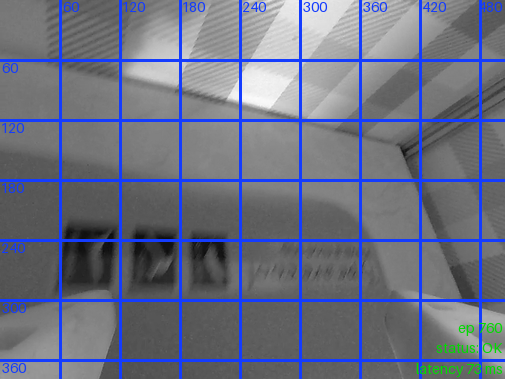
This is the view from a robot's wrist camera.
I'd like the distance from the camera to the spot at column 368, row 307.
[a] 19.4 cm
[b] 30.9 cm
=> a
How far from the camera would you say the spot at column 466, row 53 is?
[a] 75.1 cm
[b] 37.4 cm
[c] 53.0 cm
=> c
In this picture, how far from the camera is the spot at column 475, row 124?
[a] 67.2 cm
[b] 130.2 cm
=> a
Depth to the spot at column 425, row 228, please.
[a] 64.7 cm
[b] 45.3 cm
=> a
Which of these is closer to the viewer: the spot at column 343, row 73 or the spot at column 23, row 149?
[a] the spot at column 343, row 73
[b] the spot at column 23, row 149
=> b
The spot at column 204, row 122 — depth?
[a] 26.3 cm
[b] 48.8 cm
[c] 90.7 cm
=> b
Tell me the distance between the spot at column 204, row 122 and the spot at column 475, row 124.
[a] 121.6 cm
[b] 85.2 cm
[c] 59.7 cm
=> c
